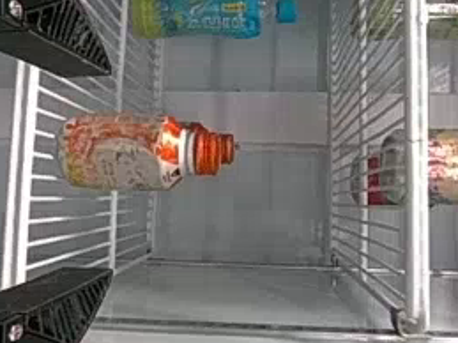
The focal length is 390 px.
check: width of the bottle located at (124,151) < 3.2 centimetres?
no
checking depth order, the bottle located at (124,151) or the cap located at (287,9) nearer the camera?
the bottle
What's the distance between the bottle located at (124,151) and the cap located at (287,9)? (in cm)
approx. 29.0 centimetres
